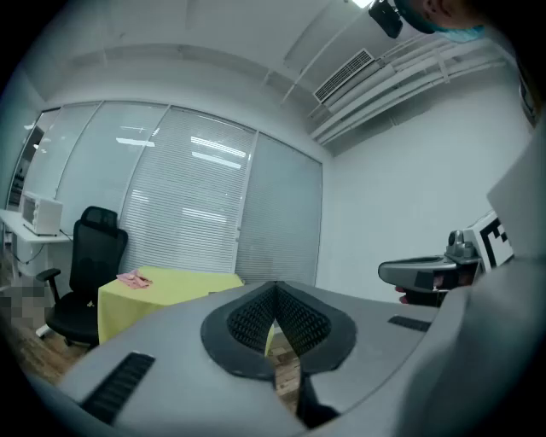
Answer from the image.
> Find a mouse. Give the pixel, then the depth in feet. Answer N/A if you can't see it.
N/A
> Determine the distance from pixel (299, 110) to pixel (263, 195).
~5.8ft.
> How far away does pixel (270, 175) sit from the point where this was shot?
~4.6ft.
